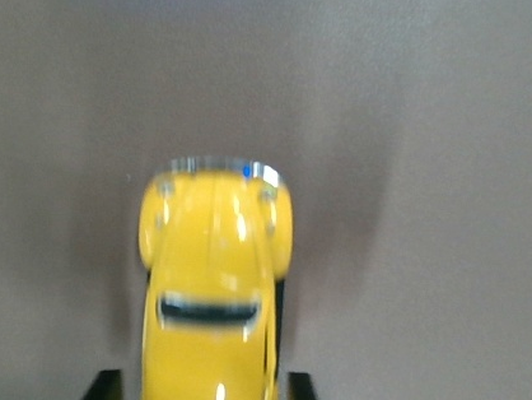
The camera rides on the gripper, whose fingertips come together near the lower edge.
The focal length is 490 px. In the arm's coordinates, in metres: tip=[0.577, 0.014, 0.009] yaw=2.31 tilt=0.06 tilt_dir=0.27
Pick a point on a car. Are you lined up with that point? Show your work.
Car: pixel (213, 345)
Going straight down, the gripper lands at: (207, 397)
Offset right in the image ≈ 0.005 m
Offset up in the image ≈ 0.031 m
Image right, in the arm's axes = (cos(yaw), sin(yaw)) = (cos(2.31), sin(2.31)) = (-0.674, 0.739)
Image up, in the arm's axes = (-sin(yaw), cos(yaw)) = (-0.739, -0.674)
Move = offset right · image right + offset up · image up = 0.005 · (-0.674, 0.739) + 0.031 · (-0.739, -0.674) = (-0.026, -0.017) m
Goal = tip + move = (0.577, 0.014) + (-0.026, -0.017) = (0.551, -0.003) m
Length of the move = √((-0.026)² + (-0.017)²) = 0.031 m
Lined up (within 0.02 m)? 0.031 ≥ 0.02, so no
